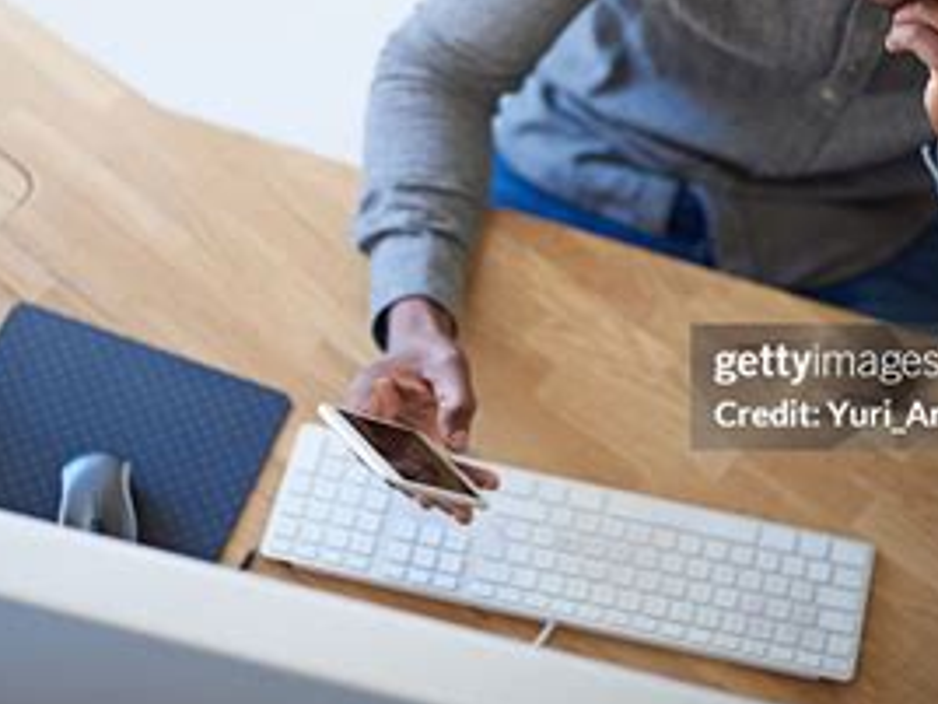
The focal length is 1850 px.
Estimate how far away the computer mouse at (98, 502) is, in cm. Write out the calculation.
Edge pixels: (98, 451), (98, 534)
Real size ≈ 6.0 cm
Size in pixels = 534 − 451 = 83 px
Depth = focal length × real size ÷ size in pixels = 1850 × 6.0 ÷ 83 = 133.7 cm
